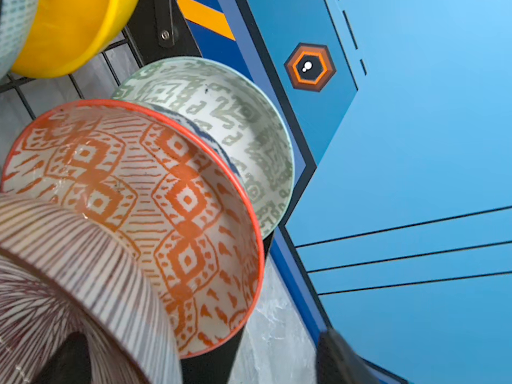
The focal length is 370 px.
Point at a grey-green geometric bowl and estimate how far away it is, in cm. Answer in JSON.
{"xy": [191, 86], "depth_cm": 23.8}
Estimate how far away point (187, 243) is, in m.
0.20
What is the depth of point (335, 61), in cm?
34.3
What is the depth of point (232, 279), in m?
0.17
